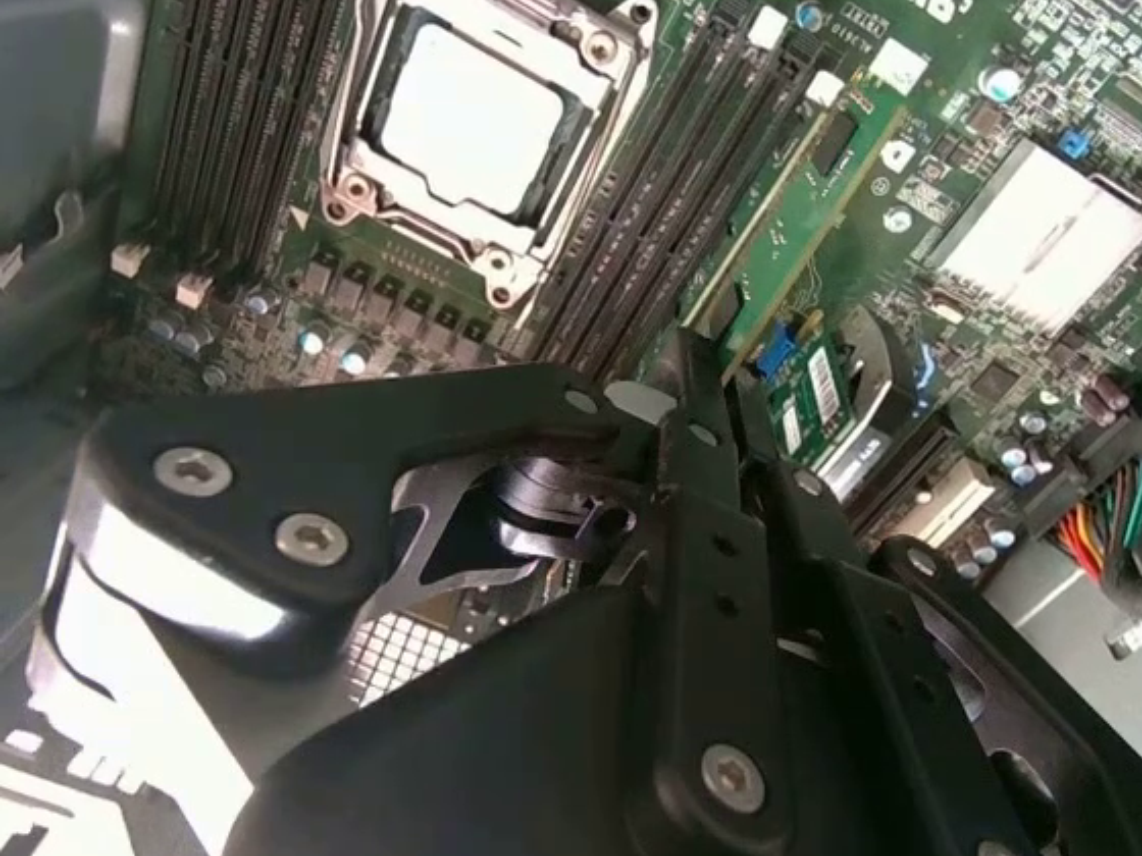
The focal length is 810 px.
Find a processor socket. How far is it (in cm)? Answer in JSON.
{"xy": [486, 94], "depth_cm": 22.1}
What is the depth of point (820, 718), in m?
0.09
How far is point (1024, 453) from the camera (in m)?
0.27
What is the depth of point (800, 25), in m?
0.21
